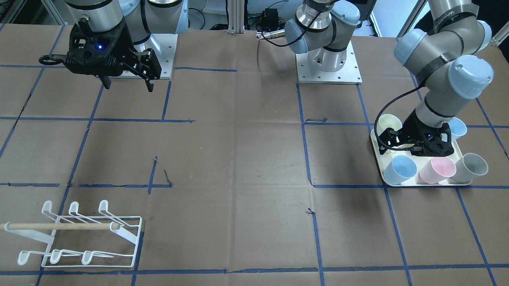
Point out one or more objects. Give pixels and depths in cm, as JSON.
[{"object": "white wire cup rack", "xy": [98, 248], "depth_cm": 74.5}, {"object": "aluminium frame post", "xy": [236, 8], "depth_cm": 109.0}, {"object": "grey plastic cup", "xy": [472, 165], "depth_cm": 87.9}]
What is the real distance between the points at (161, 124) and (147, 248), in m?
0.41
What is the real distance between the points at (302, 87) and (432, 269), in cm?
71.1
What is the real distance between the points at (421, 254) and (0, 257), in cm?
113.5
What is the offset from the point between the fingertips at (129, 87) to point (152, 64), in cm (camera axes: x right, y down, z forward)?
7.7, -2.8, -7.4
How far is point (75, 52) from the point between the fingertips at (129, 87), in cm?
17.8
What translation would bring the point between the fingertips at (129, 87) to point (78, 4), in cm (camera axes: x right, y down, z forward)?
1.7, -7.9, -20.5
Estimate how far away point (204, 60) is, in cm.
110.8
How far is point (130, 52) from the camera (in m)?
0.51
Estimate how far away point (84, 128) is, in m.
0.93
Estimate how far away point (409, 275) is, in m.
0.75
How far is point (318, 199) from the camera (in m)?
0.84
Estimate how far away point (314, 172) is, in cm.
89.2
